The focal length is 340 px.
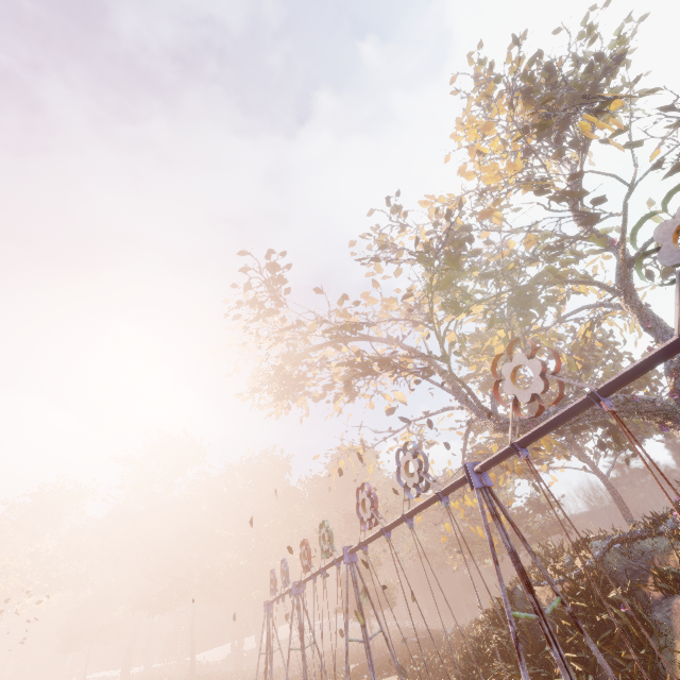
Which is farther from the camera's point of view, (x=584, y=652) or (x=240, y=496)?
(x=240, y=496)

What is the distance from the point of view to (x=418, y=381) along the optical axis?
16938 mm

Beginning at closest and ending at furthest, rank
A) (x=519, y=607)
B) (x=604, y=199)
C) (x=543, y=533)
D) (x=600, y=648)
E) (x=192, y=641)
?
1. (x=600, y=648)
2. (x=519, y=607)
3. (x=604, y=199)
4. (x=543, y=533)
5. (x=192, y=641)

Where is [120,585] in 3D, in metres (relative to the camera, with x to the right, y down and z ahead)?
(-43.40, 48.65, 67.25)

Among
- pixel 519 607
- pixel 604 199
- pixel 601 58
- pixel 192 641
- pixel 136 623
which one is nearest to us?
pixel 519 607

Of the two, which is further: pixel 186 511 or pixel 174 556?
pixel 186 511

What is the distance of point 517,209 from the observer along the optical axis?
24.3 metres

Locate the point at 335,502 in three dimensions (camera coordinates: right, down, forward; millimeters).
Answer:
(-826, 27998, 58750)

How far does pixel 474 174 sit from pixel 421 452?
22.5 m

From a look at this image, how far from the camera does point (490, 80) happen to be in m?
21.1

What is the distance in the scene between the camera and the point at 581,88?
19.3m

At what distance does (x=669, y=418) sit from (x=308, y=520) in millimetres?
66229

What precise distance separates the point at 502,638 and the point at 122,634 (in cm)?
7227

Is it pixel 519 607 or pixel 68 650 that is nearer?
pixel 519 607

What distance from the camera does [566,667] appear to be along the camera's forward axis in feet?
14.0

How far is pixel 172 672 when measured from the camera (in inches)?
2339

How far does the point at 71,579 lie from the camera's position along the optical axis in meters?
52.0

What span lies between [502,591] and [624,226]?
18.3 meters

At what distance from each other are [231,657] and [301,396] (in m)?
79.9

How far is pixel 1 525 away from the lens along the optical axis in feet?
166

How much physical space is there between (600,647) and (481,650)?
171 inches

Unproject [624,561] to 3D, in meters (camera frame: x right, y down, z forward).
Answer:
(10.28, 8.01, 12.30)

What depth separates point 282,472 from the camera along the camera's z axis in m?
76.9
